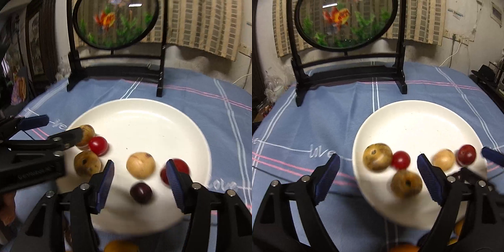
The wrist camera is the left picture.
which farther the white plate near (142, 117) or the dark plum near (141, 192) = white plate
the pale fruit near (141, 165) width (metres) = 0.042
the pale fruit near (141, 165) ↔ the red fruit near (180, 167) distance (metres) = 0.054
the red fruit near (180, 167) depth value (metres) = 0.149
